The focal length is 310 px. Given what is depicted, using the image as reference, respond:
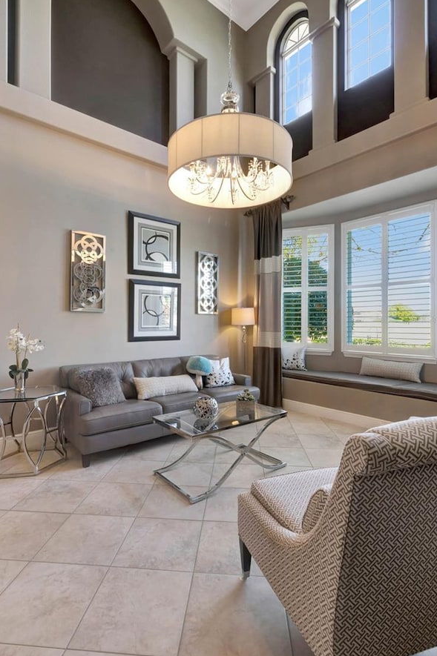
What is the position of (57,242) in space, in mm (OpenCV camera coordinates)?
(-1720, -921, 3273)

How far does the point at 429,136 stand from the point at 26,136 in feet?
13.6

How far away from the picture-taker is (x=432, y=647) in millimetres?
1010

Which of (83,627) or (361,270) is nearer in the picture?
(83,627)

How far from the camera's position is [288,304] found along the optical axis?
16.7 feet

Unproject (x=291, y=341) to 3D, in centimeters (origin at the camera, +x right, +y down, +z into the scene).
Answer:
(118, 21, 507)

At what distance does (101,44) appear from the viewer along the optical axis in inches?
144

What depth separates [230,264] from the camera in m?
4.97

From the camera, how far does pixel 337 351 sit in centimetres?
473

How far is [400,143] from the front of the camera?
343cm

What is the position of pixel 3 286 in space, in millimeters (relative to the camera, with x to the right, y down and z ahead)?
(-2069, -401, 2950)

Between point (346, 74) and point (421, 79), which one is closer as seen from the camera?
point (421, 79)

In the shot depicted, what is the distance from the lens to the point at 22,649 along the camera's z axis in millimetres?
1189

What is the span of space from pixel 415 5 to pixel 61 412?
18.4ft

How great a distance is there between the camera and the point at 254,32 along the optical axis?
16.1ft

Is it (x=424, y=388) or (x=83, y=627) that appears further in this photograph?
(x=424, y=388)

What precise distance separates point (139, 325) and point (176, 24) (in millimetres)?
4076

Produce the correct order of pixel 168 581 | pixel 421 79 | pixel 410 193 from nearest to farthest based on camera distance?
pixel 168 581 → pixel 421 79 → pixel 410 193

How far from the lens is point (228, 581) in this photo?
5.02 feet

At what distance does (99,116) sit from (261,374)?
3.99 meters

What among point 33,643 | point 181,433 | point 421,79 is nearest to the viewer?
point 33,643

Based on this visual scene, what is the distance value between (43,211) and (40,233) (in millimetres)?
231

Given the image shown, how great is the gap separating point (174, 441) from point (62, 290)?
2.01 metres
